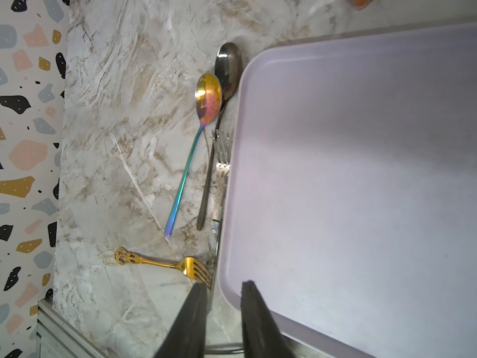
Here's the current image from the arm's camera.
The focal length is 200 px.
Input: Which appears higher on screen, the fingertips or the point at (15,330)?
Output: The fingertips.
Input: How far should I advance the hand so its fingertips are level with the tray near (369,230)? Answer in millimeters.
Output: 80 mm.
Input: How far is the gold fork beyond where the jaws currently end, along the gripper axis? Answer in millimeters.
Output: 128 mm.
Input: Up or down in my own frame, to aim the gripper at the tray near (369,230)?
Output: Down.
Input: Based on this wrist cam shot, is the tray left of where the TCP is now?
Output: No.
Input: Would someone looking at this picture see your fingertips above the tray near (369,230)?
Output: No.
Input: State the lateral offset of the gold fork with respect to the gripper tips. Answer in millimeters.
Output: 48 mm to the left.
